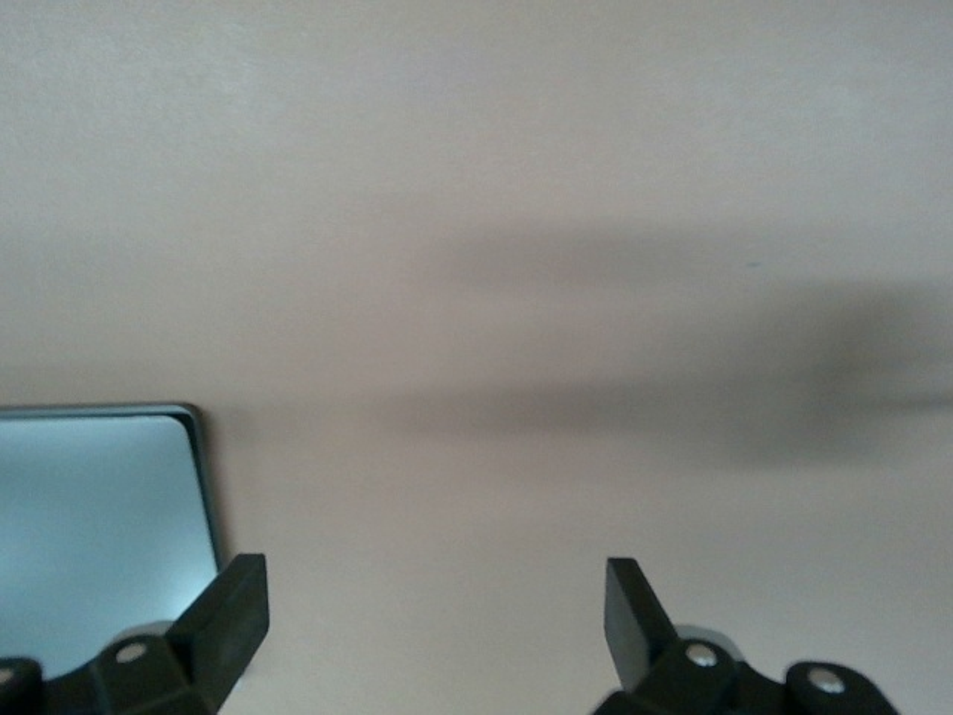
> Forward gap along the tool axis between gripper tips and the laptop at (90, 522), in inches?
Around 7 inches.
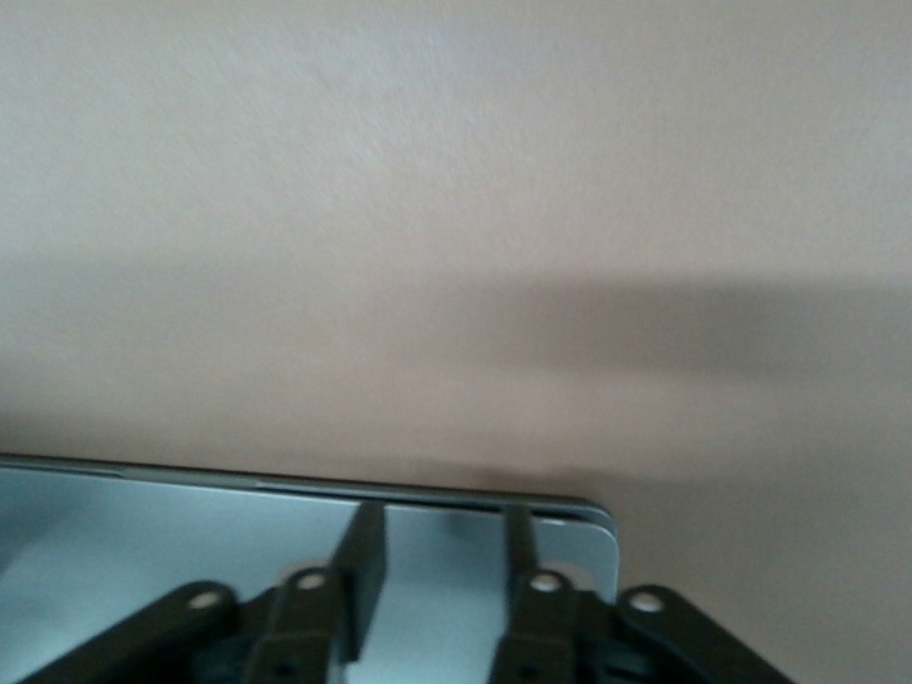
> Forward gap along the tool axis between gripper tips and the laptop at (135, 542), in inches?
Around 2 inches.
